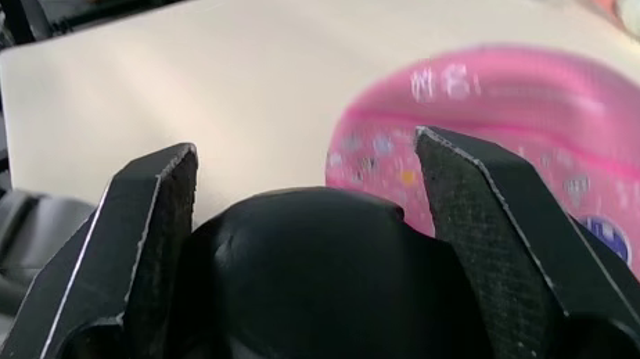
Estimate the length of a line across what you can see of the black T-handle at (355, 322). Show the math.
Physical size ≈ 3.8 cm
Edges: (197, 322), (481, 322)
Size in pixels = 481 − 197 = 284 px
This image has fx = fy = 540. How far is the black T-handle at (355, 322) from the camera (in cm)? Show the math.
Depth = focal length × physical size ÷ size in pixels = 540 × 3.8 ÷ 284 = 7.2 cm
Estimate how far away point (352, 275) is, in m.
0.07
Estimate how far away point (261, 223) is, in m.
0.08
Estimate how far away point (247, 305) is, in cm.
6.9
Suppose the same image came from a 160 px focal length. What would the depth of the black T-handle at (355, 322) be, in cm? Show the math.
Depth = focal length × physical size ÷ size in pixels = 160 × 3.8 ÷ 284 = 2.1 cm
